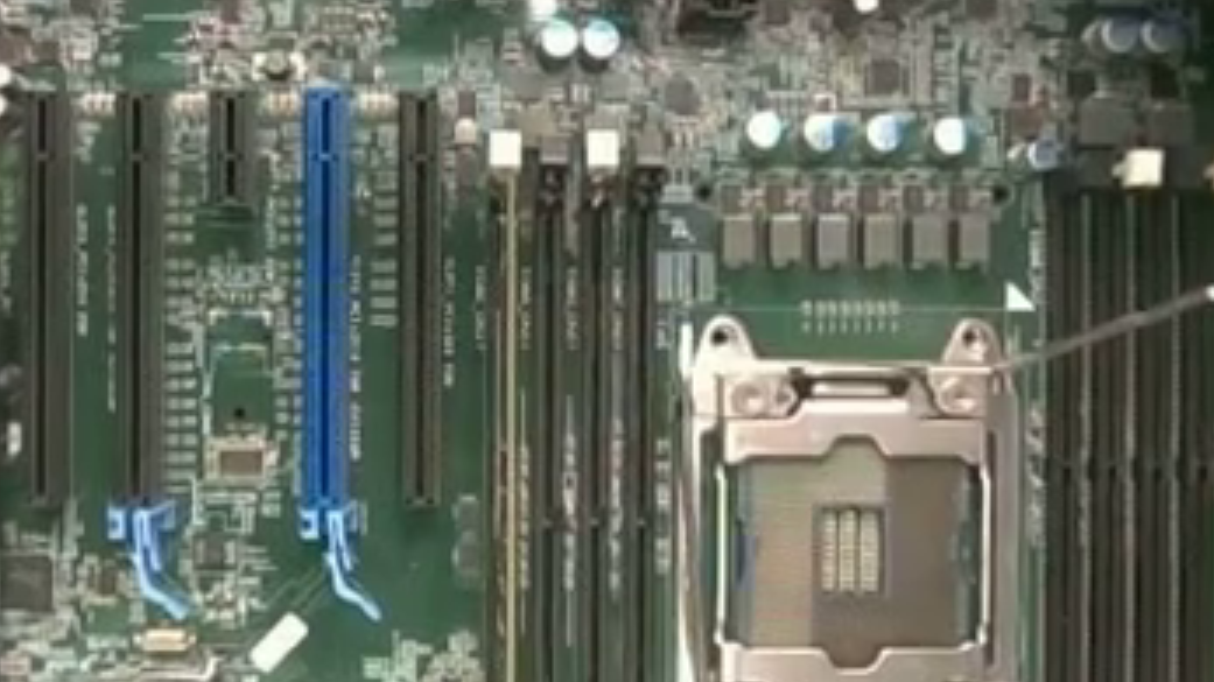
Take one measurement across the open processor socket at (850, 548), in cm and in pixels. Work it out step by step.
True size ≈ 7.6 cm
Endpoints: (675, 551), (1014, 547)
Size in the image = sqrt((1014 - 675)^2 + (551 - 547)^2) = 339 px
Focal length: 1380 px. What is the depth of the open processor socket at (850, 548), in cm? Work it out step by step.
Distance = focal length * true size / size in the image = 1380 * 7.6 / 339 = 30.9 cm
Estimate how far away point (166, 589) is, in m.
0.305
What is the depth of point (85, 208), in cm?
30.5
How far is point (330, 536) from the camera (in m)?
0.291
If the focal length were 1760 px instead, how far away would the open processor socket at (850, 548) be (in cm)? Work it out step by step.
Distance = focal length * true size / size in the image = 1760 * 7.6 / 339 = 39.5 cm
